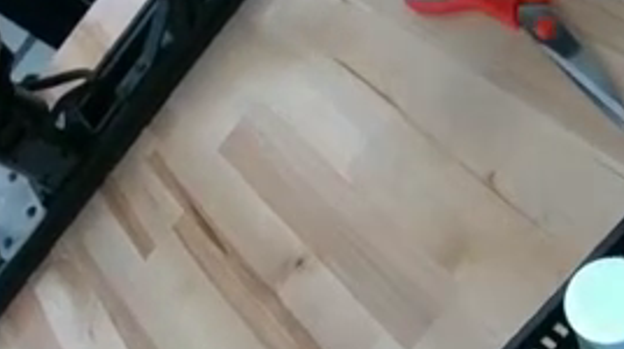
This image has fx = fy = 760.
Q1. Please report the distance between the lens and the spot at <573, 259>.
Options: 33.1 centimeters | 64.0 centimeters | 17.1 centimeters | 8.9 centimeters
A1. 33.1 centimeters

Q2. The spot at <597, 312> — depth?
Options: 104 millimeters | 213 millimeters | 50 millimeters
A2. 213 millimeters

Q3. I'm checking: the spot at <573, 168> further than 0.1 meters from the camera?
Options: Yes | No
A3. Yes

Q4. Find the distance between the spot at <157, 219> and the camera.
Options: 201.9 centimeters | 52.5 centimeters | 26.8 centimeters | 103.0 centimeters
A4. 52.5 centimeters

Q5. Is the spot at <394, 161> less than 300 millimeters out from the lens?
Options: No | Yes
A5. No

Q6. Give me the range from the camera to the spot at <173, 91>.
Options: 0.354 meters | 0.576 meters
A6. 0.576 meters

